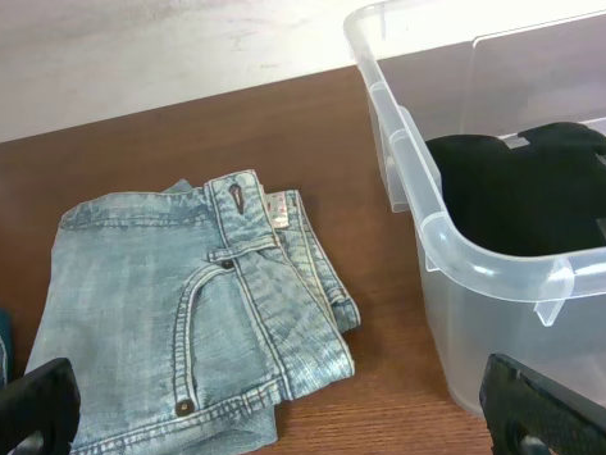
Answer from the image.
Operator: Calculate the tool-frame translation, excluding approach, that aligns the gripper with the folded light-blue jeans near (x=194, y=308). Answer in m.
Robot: 0.058 left and 0.093 down
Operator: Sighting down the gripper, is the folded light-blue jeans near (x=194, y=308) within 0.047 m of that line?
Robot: no
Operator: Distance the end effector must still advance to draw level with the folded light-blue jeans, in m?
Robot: 0.153
